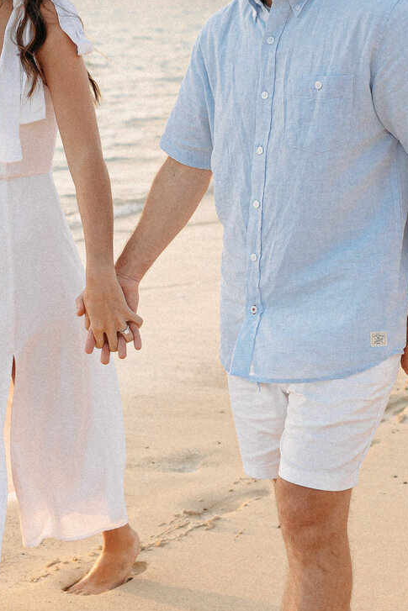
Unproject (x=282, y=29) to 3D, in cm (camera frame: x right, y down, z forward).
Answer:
(18, -64, 252)

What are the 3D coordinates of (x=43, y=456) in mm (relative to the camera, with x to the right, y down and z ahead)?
(-500, 466, 3429)

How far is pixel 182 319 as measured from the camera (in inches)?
265

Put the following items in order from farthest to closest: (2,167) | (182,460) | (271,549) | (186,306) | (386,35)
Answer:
(186,306), (182,460), (271,549), (2,167), (386,35)

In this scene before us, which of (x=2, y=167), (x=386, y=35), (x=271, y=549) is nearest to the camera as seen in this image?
(x=386, y=35)

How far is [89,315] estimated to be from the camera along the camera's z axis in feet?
10.1

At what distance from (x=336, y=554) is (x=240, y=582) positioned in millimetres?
1084

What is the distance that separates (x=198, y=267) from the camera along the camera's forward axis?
317 inches

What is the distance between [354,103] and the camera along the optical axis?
2.45m

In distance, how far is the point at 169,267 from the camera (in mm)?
8067

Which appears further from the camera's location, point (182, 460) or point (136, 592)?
point (182, 460)

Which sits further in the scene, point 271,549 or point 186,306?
point 186,306

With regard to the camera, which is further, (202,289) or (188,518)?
(202,289)

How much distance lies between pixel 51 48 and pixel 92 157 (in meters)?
0.33

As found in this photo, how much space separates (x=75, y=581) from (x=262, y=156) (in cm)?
178

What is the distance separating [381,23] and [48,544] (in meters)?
2.41

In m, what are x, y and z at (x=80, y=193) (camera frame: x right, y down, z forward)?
(-0.36, -0.32, 3.12)

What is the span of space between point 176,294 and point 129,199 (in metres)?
4.31

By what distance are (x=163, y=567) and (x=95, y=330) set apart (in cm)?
107

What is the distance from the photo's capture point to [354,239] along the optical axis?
2542mm

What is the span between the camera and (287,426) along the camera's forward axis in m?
2.61

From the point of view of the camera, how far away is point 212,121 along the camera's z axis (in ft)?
9.15

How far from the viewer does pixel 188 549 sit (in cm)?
387
